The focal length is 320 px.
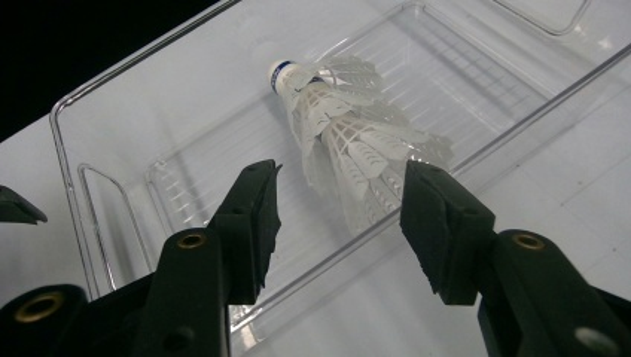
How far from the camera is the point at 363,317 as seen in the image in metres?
0.171

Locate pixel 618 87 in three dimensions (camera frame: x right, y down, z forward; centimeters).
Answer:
(18.5, -5.5, 19.6)

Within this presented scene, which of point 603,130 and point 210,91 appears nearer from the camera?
point 603,130

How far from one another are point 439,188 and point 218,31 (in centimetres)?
27.7

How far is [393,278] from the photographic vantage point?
0.176m

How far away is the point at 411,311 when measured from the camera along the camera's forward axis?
0.168 meters

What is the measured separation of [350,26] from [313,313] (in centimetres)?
21.7

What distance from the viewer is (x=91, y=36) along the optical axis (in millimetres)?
325

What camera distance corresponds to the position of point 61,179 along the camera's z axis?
259 millimetres

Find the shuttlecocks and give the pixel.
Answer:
[343, 140]

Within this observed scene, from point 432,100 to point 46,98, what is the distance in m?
0.363

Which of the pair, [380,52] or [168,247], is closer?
[168,247]

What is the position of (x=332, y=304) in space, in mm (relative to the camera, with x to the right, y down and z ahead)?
(10, 69, 177)

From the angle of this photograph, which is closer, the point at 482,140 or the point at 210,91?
the point at 482,140

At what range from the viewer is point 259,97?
0.250 m

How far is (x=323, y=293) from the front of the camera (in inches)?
7.09

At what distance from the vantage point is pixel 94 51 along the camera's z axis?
12.60 inches

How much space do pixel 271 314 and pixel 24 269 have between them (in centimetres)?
18.9
